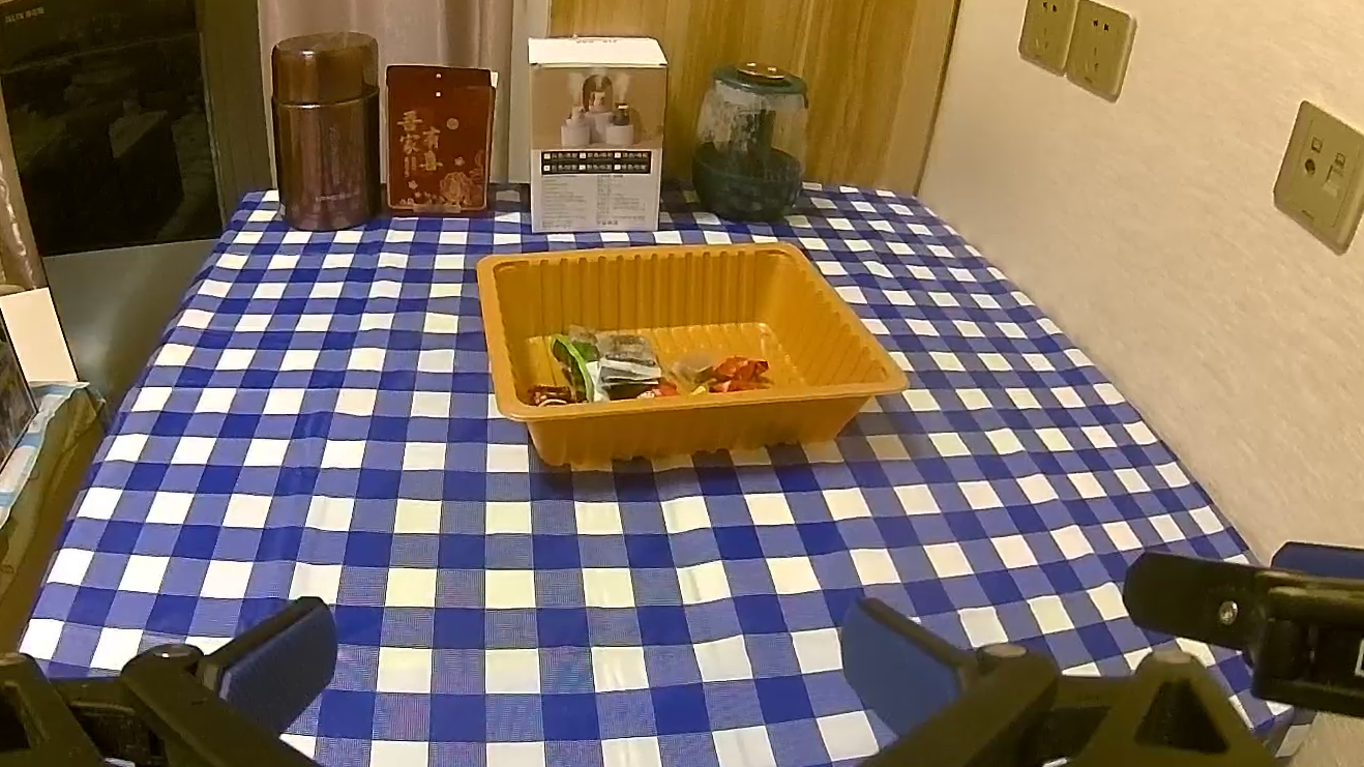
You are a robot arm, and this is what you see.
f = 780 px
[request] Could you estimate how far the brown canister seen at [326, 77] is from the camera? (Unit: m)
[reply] 0.679 m.
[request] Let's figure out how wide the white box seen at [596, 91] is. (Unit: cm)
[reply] 13.1 cm.
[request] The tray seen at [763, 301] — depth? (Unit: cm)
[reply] 65.6 cm.
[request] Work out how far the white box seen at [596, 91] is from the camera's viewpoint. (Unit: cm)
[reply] 70.2 cm.
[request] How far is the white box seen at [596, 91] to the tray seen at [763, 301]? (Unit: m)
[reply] 0.262 m.
